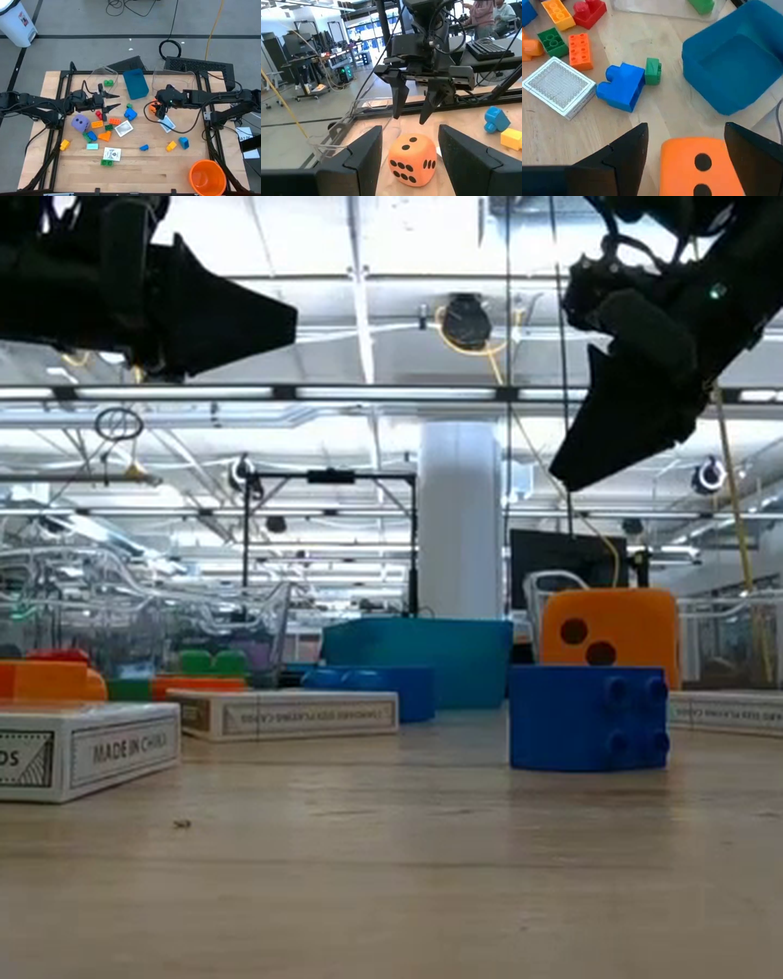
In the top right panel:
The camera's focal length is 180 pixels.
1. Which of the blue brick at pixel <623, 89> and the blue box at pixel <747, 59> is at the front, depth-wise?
blue brick
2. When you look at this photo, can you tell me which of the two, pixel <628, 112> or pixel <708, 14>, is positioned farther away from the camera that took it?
pixel <708, 14>
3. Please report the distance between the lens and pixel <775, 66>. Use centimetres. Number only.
30.7
